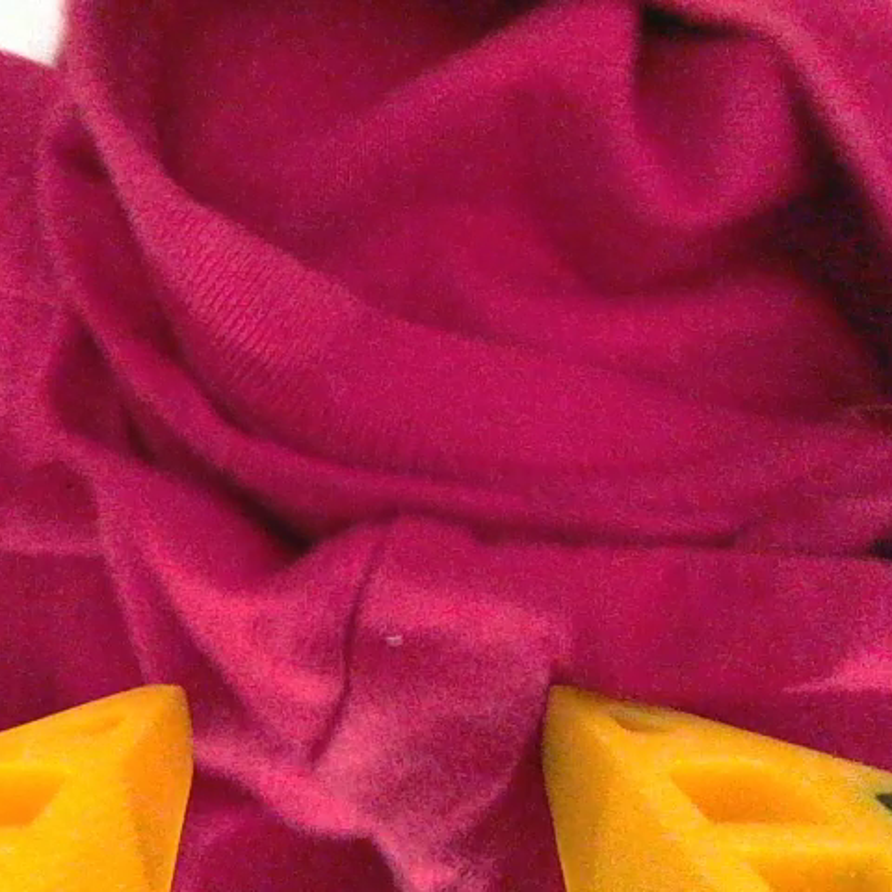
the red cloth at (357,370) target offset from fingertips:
left: 0.0 in, then up: 1.7 in, then forward: 0.4 in
